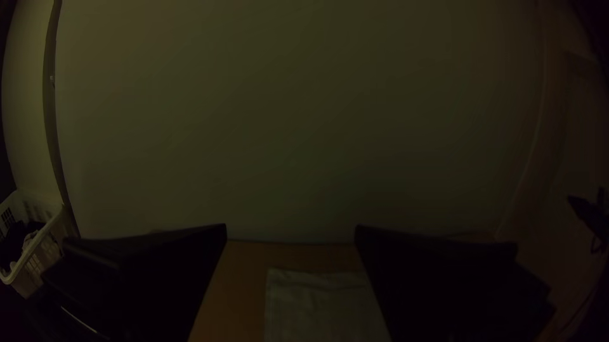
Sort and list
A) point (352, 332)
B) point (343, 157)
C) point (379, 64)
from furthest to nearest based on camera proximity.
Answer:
point (343, 157), point (379, 64), point (352, 332)

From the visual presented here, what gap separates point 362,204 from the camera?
510mm

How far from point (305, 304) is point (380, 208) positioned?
0.303 meters

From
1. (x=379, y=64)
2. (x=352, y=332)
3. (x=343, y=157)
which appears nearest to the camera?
(x=352, y=332)

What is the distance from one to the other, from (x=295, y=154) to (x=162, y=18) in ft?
1.273

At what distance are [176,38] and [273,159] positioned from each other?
30.8cm

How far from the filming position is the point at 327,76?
0.371 m

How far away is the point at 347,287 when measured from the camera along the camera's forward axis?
41.1 cm

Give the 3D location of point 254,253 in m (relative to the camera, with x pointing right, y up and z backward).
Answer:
(-0.085, -0.184, -0.480)

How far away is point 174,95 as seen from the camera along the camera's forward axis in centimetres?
35.4

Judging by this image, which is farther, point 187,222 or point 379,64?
point 187,222

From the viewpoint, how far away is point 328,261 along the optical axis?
0.484 meters

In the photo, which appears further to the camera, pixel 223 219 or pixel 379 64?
pixel 223 219

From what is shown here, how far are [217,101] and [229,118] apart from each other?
4.0 centimetres

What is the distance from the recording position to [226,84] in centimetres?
35.9

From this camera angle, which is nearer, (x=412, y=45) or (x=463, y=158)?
(x=412, y=45)

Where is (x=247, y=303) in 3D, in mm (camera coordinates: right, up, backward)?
(-82, -243, -354)

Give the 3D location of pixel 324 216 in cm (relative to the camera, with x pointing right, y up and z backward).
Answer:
(8.0, -10.2, -51.3)

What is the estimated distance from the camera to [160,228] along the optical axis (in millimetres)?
481

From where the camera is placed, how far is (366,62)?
1.189 feet

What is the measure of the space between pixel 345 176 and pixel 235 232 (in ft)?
0.960

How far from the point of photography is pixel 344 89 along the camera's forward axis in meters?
0.384

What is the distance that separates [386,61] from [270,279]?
50.1 centimetres
